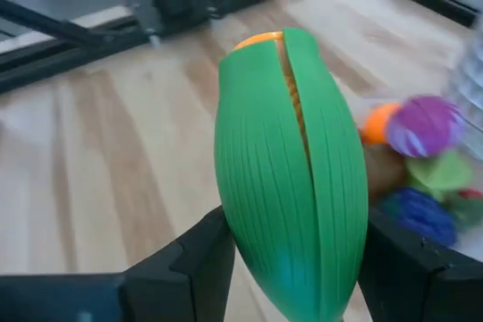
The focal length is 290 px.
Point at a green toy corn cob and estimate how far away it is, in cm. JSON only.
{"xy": [293, 170], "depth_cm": 7.2}
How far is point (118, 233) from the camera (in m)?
0.281
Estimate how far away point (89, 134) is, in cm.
36.8
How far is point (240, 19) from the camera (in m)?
0.507
